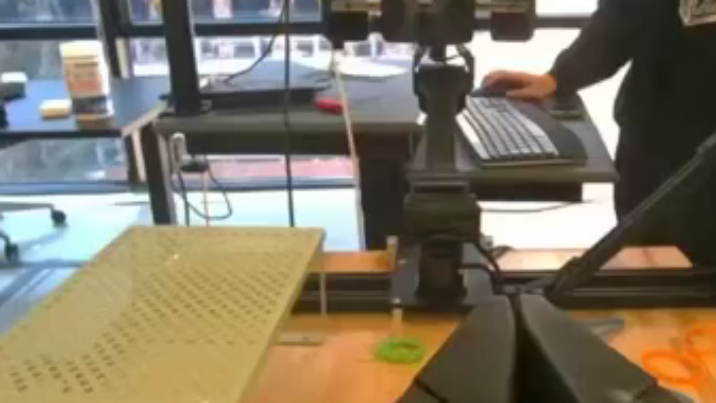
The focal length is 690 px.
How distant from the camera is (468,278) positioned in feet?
2.773

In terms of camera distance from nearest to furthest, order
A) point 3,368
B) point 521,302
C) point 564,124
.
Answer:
point 521,302
point 3,368
point 564,124

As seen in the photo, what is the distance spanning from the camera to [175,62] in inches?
46.46

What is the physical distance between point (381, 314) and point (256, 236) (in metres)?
0.194

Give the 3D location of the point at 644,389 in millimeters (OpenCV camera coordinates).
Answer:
(31, 20, 70)

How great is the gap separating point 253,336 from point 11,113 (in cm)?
158.2

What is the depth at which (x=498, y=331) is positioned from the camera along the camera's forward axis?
0.088 meters

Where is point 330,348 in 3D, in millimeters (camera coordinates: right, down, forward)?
(-28, 163, 766)

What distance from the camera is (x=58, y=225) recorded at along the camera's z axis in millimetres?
2785

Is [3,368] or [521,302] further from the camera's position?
[3,368]

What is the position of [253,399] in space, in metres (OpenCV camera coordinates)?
(-0.100, 0.196, 0.694)

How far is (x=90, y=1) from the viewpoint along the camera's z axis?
3.047m

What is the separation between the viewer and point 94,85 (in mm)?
1910

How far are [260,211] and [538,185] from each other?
173.5 cm

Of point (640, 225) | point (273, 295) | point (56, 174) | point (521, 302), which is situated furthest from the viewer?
point (56, 174)

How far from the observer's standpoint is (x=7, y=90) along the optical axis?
6.565 feet

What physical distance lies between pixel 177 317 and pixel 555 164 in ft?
2.260

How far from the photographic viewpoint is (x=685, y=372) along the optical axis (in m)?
0.682

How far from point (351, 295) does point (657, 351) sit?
36.4cm

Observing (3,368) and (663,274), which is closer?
(3,368)

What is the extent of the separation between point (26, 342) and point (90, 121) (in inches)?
53.08

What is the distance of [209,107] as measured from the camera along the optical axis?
1.205 m
